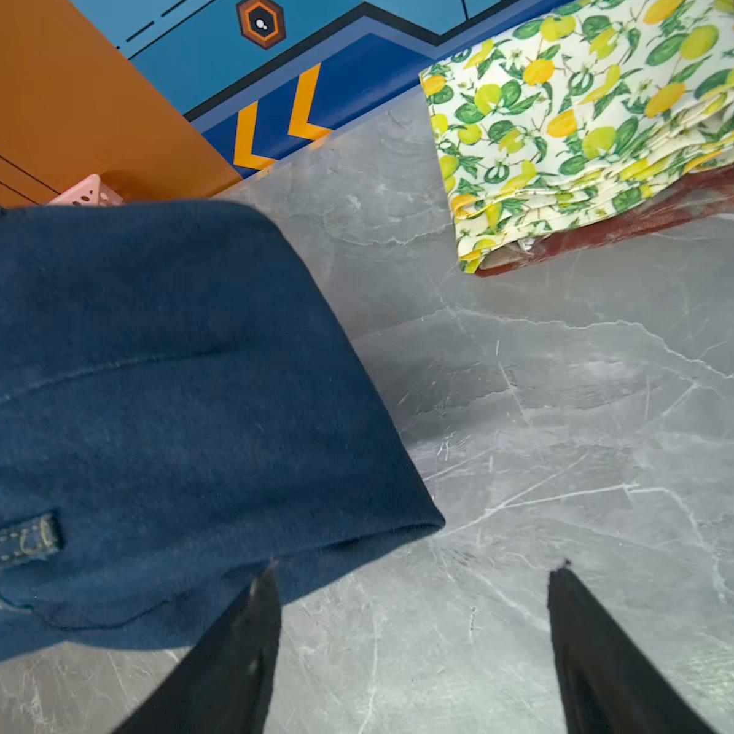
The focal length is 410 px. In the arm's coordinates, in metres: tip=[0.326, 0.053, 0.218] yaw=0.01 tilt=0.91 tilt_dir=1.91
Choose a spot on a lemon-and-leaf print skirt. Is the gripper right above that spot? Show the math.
Lemon-and-leaf print skirt: at (629, 93)
Going straight down, the gripper lands at: (526, 549)
Error right in the image ≈ 0.104 m
Error up in the image ≈ 0.265 m
Image right, in the arm's axes = (cos(yaw), sin(yaw)) = (cos(0.01), sin(0.01)) = (1.000, 0.010)
Image up, in the arm's axes = (-sin(yaw), cos(yaw)) = (-0.010, 1.000)
Move = error right × image right + error up × image up = 0.104 × (1.000, 0.010) + 0.265 × (-0.010, 1.000) = (0.101, 0.266) m
Target = tip + move = (0.326, 0.053) + (0.101, 0.266) = (0.427, 0.319) m
Length of the move = √(0.101² + 0.266²) = 0.285 m
Lined up (within 0.02 m)? 0.285 ≥ 0.02, so no
